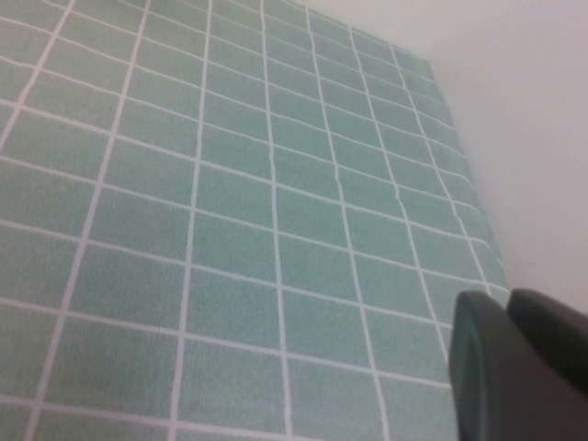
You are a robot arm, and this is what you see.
Distance of the spot at pixel <39, 161> from the lens? Give it in cm. No need to be exact. Number only. -> 27
How far does the camera sit from the spot at pixel <406, 265>? Give it in cm. No need to be exact. Number only. -> 35
Depth estimate for the spot at pixel <62, 375>, please. Give it in cm. No need to be exact. Number only. -> 20
Checking: how far is the spot at pixel <434, 111> from my camera right now? Give it in cm. No need to be exact. Number only. -> 57
please estimate depth for the spot at pixel <247, 299>
Give it in cm. No need to be exact. Number only. -> 27
